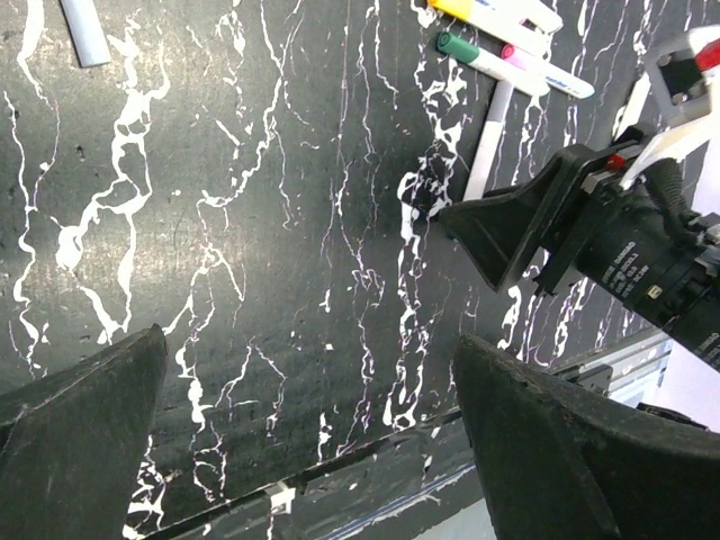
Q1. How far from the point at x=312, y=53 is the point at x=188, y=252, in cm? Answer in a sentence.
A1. From the point at x=188, y=252 to the point at x=312, y=53 it is 13.0 centimeters.

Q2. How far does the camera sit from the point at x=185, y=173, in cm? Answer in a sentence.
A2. From the look of it, the point at x=185, y=173 is 24.1 centimeters from the camera.

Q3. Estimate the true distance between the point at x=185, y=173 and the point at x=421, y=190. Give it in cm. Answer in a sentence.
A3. Going straight from the point at x=185, y=173 to the point at x=421, y=190 covers 17.3 centimeters.

